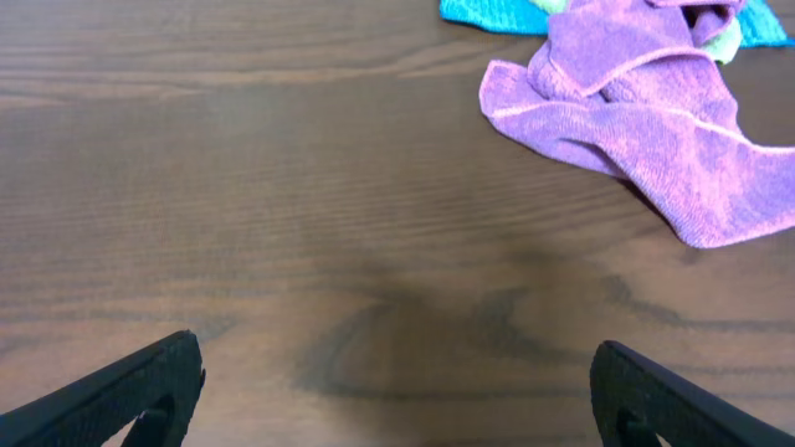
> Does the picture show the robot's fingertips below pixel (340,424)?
no
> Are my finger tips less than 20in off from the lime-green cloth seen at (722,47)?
yes
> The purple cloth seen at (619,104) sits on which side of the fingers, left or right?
right
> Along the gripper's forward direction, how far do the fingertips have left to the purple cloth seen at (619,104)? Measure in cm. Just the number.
17.9
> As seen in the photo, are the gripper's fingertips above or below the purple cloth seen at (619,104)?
below
